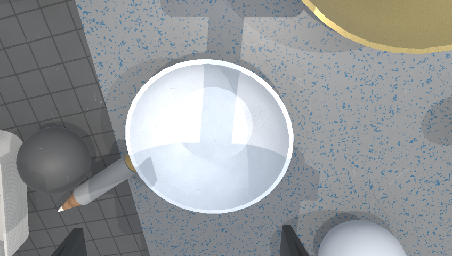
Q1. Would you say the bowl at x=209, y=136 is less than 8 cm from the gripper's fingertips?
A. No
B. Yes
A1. A. No

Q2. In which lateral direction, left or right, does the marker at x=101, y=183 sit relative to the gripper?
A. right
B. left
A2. B. left

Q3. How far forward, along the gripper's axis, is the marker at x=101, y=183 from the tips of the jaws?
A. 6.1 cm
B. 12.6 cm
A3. B. 12.6 cm

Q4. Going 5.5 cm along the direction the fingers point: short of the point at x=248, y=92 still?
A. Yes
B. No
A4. A. Yes

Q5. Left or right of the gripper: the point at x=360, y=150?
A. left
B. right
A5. B. right

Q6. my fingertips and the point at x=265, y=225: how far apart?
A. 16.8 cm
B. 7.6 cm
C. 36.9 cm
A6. A. 16.8 cm

